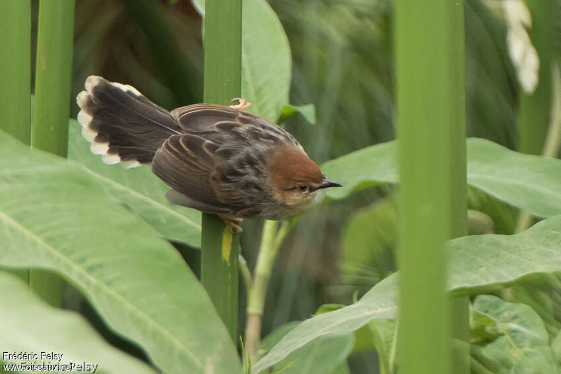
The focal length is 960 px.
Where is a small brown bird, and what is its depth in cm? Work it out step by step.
Position in the image: (203, 152)
Opposite edges: (76, 101), (340, 186)
Apparent size = √((340 - 76)² + (186 - 101)²) = 277 px
Physical size ≈ 11.4 cm
Depth = focal length × physical size / apparent size = 960 × 11.4 / 277 = 39.5 cm
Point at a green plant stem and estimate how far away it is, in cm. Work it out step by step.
Position in the image: (263, 282)
Opposite edges: (252, 361), (274, 221)
Apparent size = √((274 - 252)² + (361 - 221)²) = 142 px
Physical size ≈ 5.4 cm
Depth = focal length × physical size / apparent size = 960 × 5.4 / 142 = 36.5 cm
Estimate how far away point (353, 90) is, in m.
0.55
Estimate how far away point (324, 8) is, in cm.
55.9
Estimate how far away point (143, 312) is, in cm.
25.3
